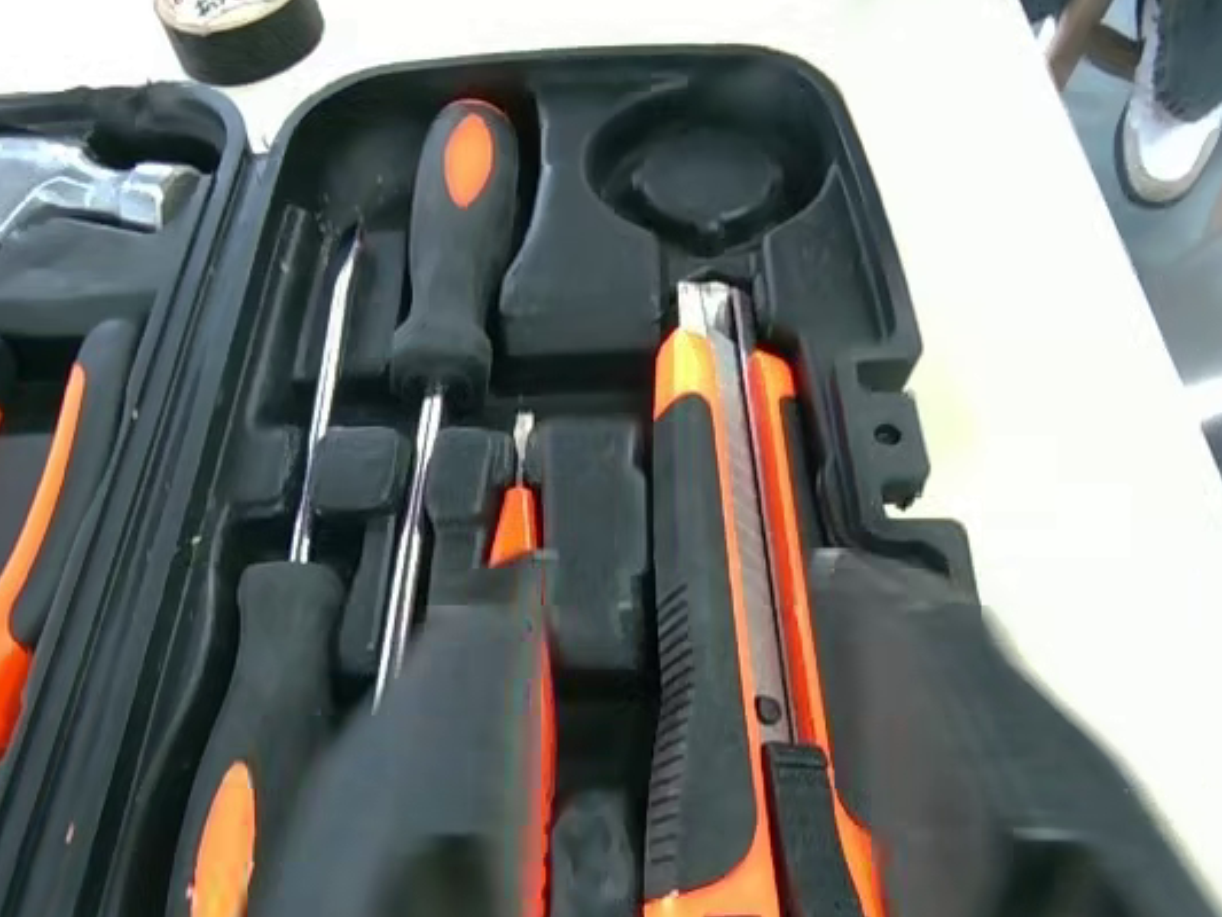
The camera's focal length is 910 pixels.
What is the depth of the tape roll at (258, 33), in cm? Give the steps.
Actual size ≈ 4.5 cm
Opposite edges: (168, 33), (322, 33)
Apparent size = 322 - 168 = 154 px
Depth = focal length × actual size / apparent size = 910 × 4.5 / 154 = 26.6 cm
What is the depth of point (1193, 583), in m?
0.172
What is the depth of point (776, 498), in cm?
16.2
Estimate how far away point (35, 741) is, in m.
0.148
